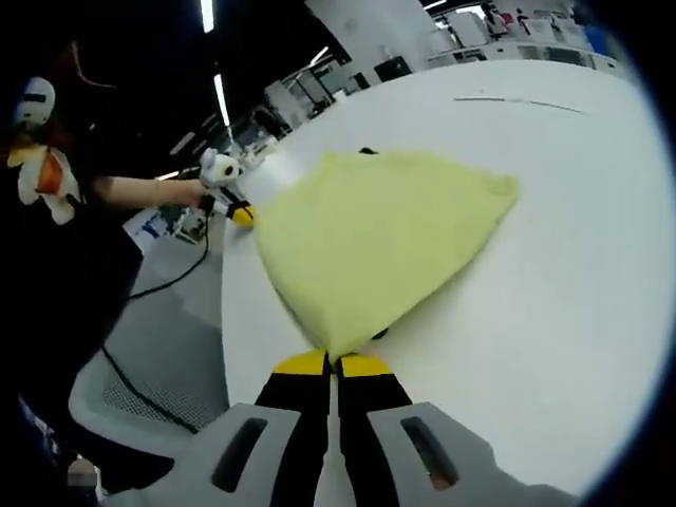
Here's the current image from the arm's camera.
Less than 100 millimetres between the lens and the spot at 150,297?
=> No.
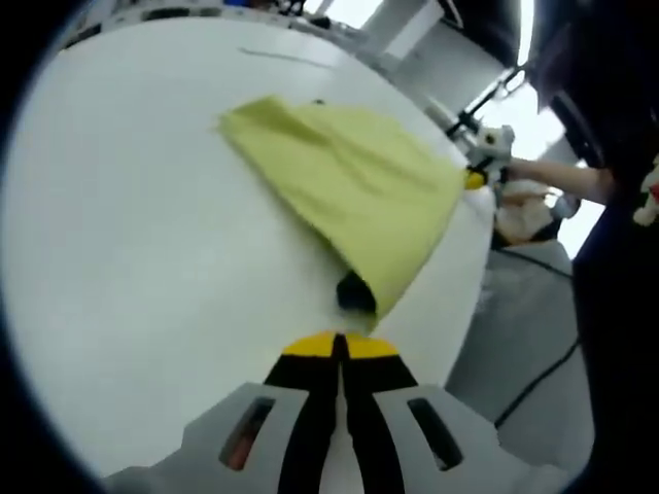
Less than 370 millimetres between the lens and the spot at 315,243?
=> Yes.
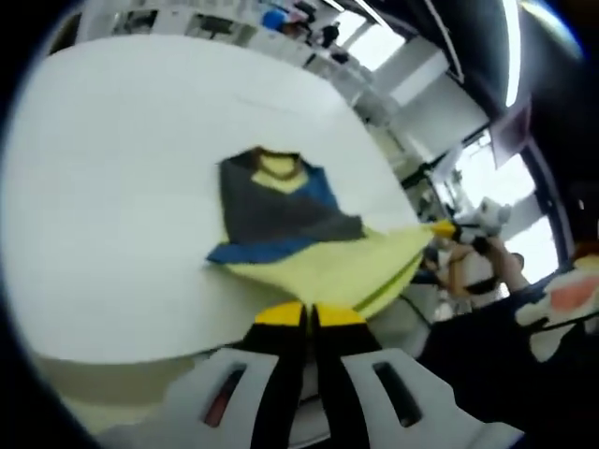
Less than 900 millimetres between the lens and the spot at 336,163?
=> Yes.
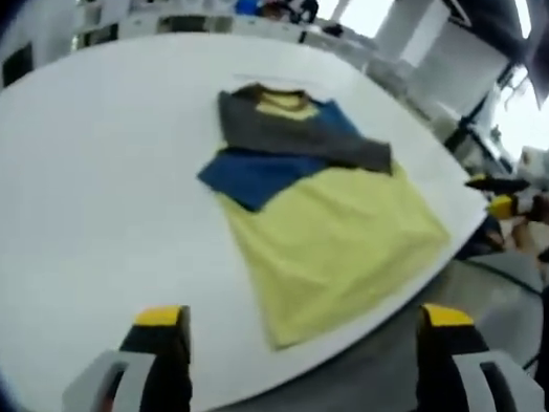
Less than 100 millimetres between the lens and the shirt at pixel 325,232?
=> No.
